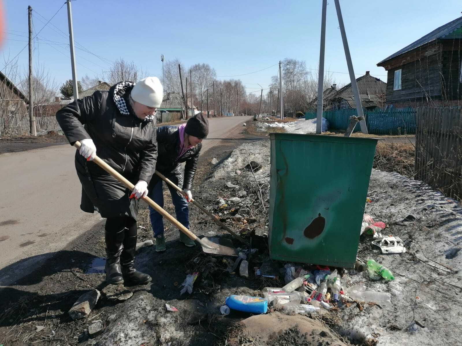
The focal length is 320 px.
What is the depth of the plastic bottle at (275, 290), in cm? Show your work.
Opposite edges: (262, 290), (284, 291)
Physical span ~ 17.4 cm
Span in the image = sqrt((284 - 262)**2 + (291 - 290)**2) = 22 px
Distance = focal length * physical span / span in the image = 320 * 17.4 / 22 = 253.1 cm
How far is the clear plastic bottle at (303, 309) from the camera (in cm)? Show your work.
Opposite edges: (281, 308), (320, 309)
Physical span ~ 27.8 cm
Span in the image = sqrt((320 - 281)**2 + (309 - 308)**2) = 39 px
Distance = focal length * physical span / span in the image = 320 * 27.8 / 39 = 228.1 cm
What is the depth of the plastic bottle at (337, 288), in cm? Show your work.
Opposite edges: (338, 277), (333, 301)
Physical span ~ 19.8 cm
Span in the image = sqrt((338 - 333)**2 + (301 - 277)**2) = 25 px
Distance = focal length * physical span / span in the image = 320 * 19.8 / 25 = 253.4 cm
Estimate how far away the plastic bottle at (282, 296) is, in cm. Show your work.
Opposite edges: (264, 298), (301, 297)
Physical span ~ 28.3 cm
Span in the image = sqrt((301 - 264)**2 + (298 - 297)**2) = 37 px
Distance = focal length * physical span / span in the image = 320 * 28.3 / 37 = 244.8 cm
